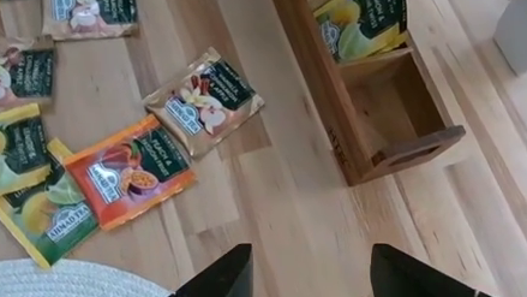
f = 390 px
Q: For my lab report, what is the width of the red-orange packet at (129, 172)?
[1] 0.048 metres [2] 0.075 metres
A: [2] 0.075 metres
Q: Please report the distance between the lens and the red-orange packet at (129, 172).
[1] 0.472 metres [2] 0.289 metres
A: [2] 0.289 metres
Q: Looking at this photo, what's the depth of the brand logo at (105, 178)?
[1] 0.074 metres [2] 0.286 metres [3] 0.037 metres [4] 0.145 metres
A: [2] 0.286 metres
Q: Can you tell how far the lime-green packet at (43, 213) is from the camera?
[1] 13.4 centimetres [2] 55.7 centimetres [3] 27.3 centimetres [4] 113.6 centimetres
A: [3] 27.3 centimetres
